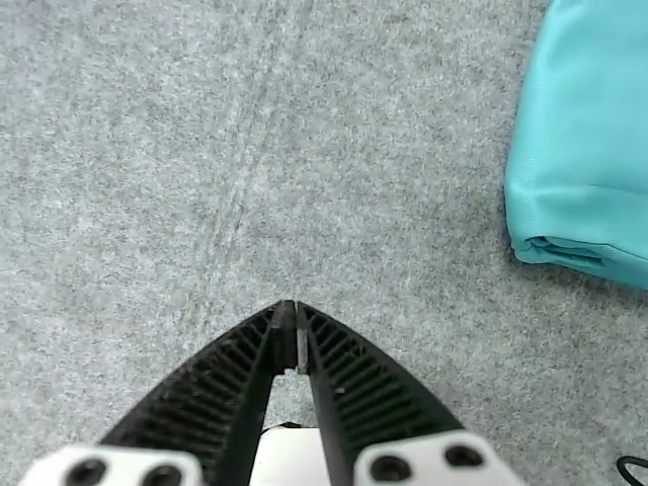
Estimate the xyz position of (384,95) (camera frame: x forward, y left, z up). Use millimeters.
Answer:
(234, -36, 73)

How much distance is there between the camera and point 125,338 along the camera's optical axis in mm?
251

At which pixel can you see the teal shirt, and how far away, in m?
[583, 152], 0.228 m

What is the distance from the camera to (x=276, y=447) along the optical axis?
0.242 m

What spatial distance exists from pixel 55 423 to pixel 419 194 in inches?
9.32

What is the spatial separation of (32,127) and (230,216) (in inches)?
4.55

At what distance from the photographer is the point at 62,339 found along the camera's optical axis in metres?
0.253

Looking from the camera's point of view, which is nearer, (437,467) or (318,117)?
(437,467)

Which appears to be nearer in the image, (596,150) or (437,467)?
(437,467)

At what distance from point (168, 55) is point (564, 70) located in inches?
7.83

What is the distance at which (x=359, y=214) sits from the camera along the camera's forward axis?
23.9cm

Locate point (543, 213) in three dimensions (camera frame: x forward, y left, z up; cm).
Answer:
(21.9, -10.9, 1.3)

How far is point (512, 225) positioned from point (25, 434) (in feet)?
0.942

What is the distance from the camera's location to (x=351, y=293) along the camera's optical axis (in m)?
0.242

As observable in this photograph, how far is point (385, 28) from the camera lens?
231mm

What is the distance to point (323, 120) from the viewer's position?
236mm

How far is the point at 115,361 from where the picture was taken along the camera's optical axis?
253mm
